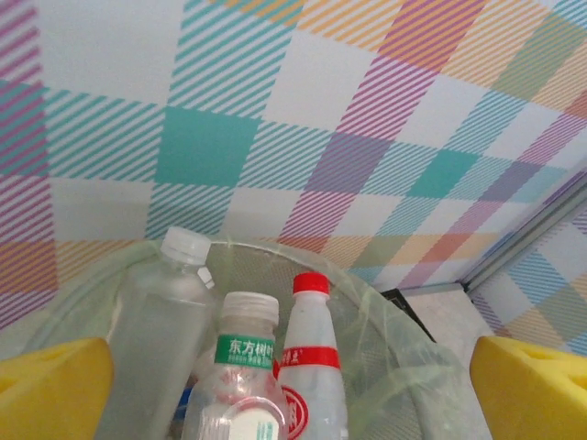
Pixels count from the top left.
(1) To pass between the white-capped bottle at (170, 321) and the red-capped bottle at (313, 367) without going around either, which side of the red-capped bottle at (313, 367) should the fingers skim past, right or left?
Solution: left
(2) Would a gripper starting at the right edge of the image have less or more risk of hitting the white-capped bottle at (170, 321) than one at the left edge?
Solution: less
